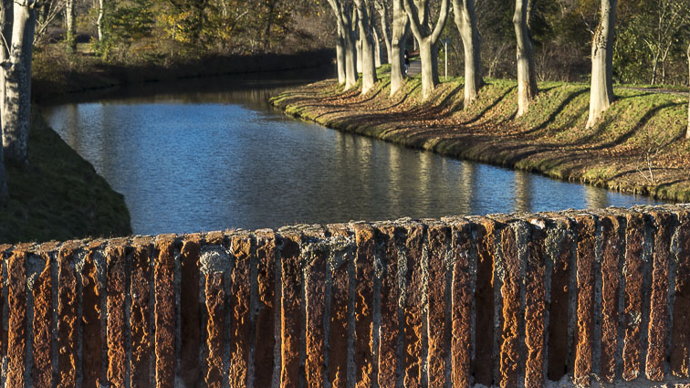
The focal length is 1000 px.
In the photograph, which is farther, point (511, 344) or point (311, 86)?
point (311, 86)

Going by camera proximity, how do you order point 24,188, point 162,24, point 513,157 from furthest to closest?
point 162,24, point 513,157, point 24,188

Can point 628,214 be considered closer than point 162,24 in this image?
Yes

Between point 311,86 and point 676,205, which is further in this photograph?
point 311,86

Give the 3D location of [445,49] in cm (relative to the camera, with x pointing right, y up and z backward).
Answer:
(417, 597, -4148)

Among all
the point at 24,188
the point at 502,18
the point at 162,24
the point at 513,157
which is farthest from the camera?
the point at 162,24

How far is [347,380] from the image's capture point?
4.35 meters

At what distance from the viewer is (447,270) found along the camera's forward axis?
4306mm

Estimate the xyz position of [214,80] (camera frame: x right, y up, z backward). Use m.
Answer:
(-8.16, 7.10, -62.59)

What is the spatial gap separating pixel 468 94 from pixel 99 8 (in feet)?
128

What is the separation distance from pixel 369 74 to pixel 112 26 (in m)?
22.1

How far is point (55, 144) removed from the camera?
2245 centimetres

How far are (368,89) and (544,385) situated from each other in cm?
4092

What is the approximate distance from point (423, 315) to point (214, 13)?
218ft

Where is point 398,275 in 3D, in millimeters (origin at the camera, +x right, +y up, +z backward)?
(230, -350, -4302)

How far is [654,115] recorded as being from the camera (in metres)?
24.1

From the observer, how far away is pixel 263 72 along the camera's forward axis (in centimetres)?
7100

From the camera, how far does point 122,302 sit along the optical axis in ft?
13.6

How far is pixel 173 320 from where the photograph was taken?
13.7ft

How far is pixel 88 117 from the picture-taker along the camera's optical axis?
36.9 metres

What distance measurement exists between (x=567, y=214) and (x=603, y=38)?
69.7 feet

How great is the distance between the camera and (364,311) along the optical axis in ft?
14.1

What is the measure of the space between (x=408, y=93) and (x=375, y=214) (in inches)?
861
